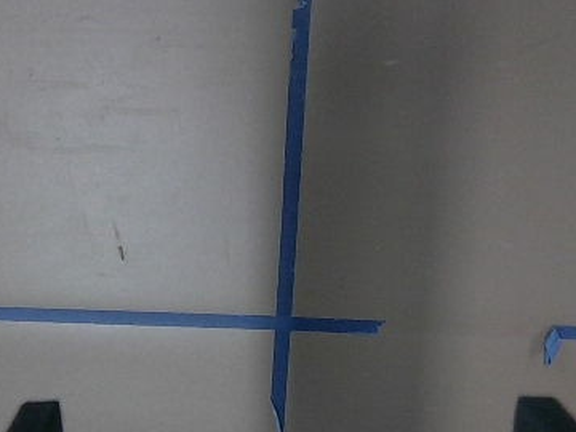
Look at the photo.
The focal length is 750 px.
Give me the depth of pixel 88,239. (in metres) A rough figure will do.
approximately 0.45 metres
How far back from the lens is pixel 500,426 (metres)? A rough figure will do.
approximately 0.50 metres
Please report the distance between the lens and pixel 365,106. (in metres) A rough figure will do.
approximately 0.43 metres
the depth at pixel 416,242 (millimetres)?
approximately 459 millimetres
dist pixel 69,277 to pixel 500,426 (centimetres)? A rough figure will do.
approximately 30 centimetres
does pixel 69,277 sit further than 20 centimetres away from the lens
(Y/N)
Y
